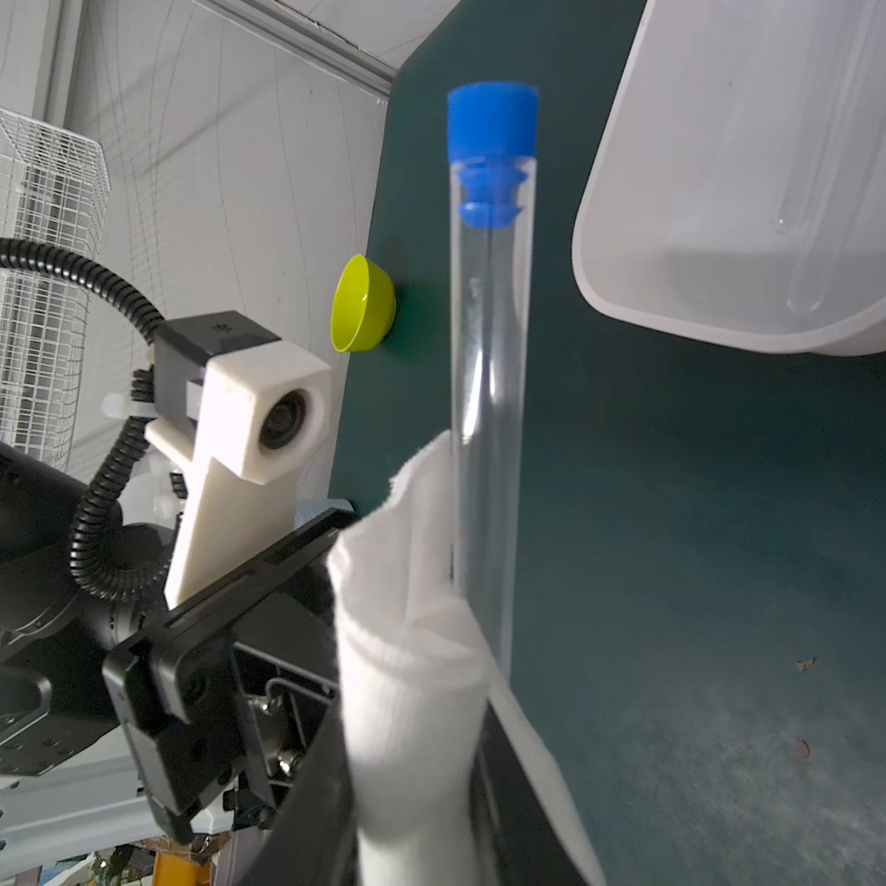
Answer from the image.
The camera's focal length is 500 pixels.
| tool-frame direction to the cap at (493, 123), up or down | up |
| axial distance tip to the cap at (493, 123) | 22 mm |
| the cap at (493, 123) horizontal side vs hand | right |
